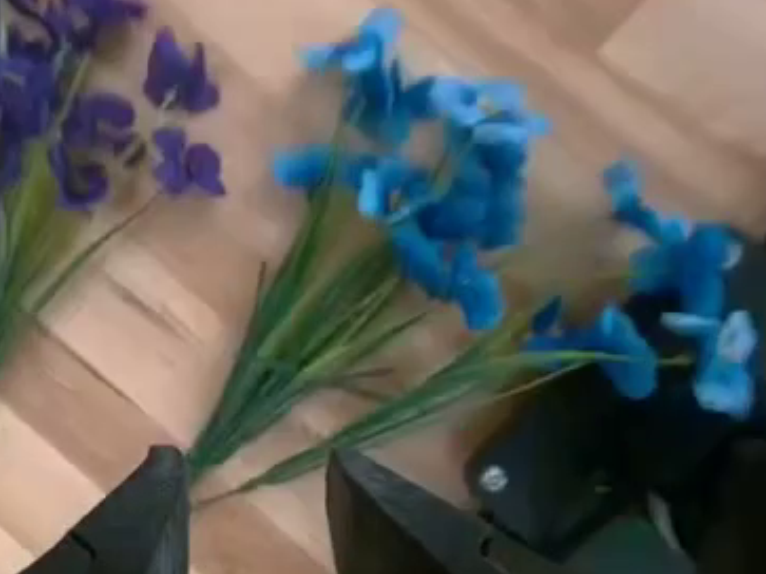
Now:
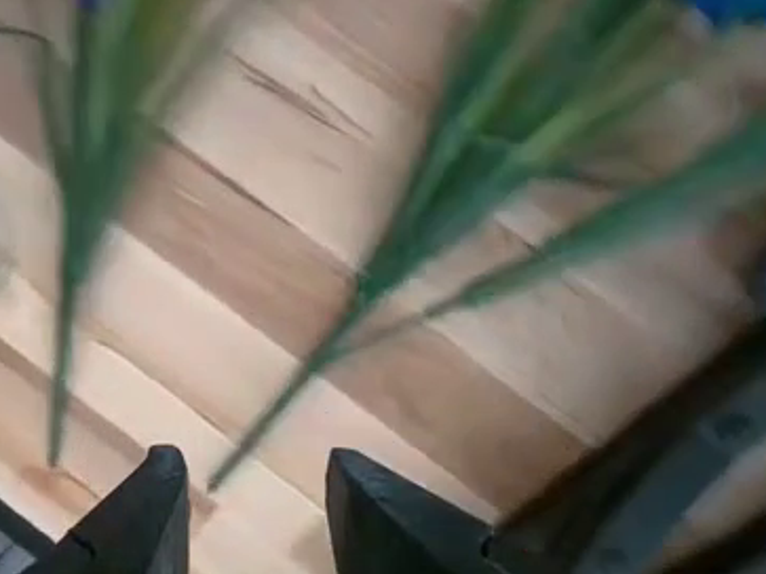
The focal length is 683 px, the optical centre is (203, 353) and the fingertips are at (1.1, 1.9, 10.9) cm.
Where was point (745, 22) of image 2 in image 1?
[442, 298]
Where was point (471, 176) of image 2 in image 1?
[275, 383]
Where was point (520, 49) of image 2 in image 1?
[307, 295]
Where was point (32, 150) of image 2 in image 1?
out of view
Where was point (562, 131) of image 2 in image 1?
[338, 357]
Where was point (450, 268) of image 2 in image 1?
[262, 452]
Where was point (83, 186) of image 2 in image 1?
out of view
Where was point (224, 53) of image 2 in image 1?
[98, 272]
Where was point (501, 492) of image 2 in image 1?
out of view
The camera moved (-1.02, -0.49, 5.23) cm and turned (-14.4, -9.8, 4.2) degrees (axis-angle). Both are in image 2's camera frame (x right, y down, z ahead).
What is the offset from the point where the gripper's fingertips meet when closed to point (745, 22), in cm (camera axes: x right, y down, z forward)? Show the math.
Same point in image 1: (442, 298)
Lens distortion: small
Corrected for the turn = (442, 298) rotated by (14.4, 9.8, -4.2) degrees = (591, 80)
Disparity in x = 591 − 745 = -154 px
Pixels from centre = 591 − 203 = 388 px
Depth = (focal length × move right − pixels from centre × move ahead) / disparity = (683 × (-1.02) − 388 × 5.23) / (-154) = (-696.66 − 2029.24) / (-154) = -2725.9 / (-154) = 17.7 cm
Right of the camera ≈ 14.3 cm
Down from the camera ≈ -8.7 cm
Offset = (right, down, depth) − fingertips = (14.3, -8.7, 17.7) − (1.1, 1.9, 10.9) = (13.2, -10.6, 6.8) cm
Between the fingers? no
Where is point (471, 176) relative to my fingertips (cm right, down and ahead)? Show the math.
Same point in image 1: (275, 383)
Lens distortion: small
Corrected for the turn = (275, 383) rotated by (14.4, 9.8, -4.2) degrees = (396, 197)
Disparity in x = 396 − 471 = -75 px
Pixels from centre = 396 − 203 = 193 px
Depth = (focal length × move right − pixels from centre × move ahead) / disparity = (683 × (-1.02) − 193 × 5.23) / (-75) = (-696.66 − 1009.39) / (-75) = -1706.05 / (-75) = 22.7 cm
Right of the camera = (x − centre x) × depth / focal length = (471 − 203) × 22.7 / 683 = 8.9 cm
Down from the camera = (y − centre y) × depth / focal length = (176 − 353) × 22.7 / 683 = -5.9 cm
Offset = (right, down, depth) − fingertips = (8.9, -5.9, 22.7) − (1.1, 1.9, 10.9) = (7.8, -7.8, 11.8) cm
Between the fingers? no
